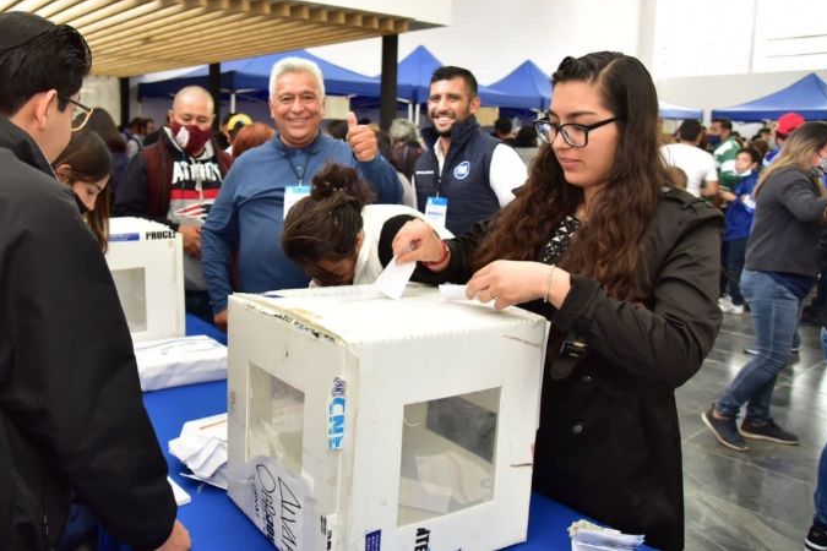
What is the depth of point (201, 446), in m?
1.26
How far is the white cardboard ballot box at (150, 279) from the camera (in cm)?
197.9
